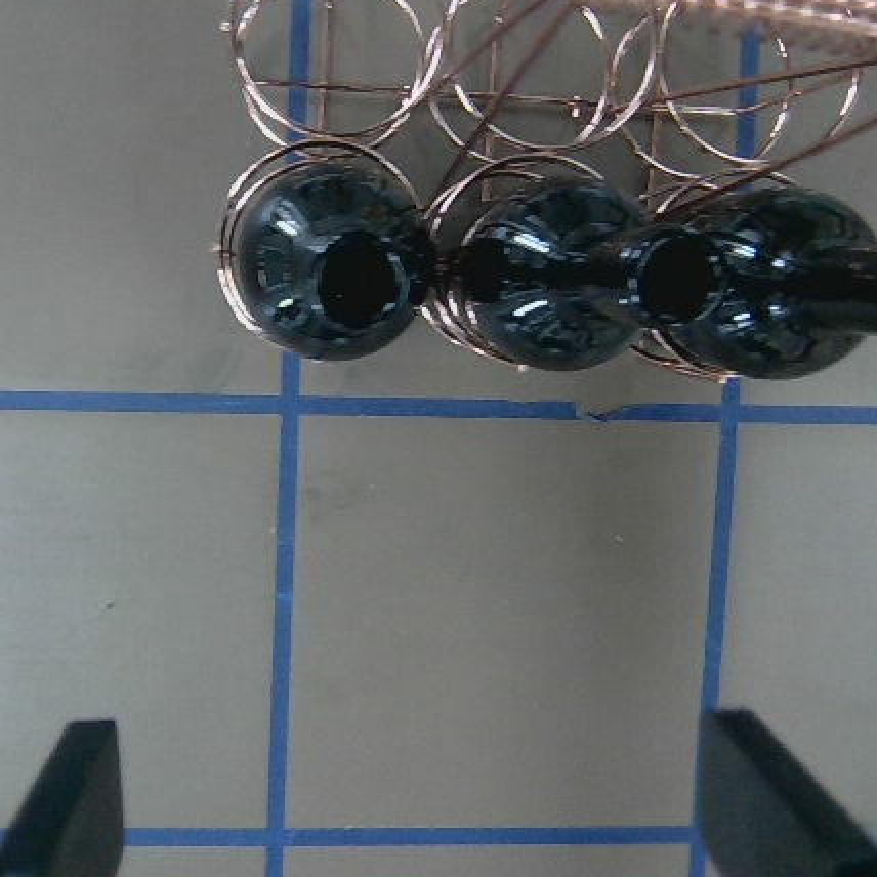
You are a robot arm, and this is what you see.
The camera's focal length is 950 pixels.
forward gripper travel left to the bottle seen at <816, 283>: 16.4 centimetres
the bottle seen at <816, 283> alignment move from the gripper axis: 14.7 centimetres right and 7.4 centimetres up
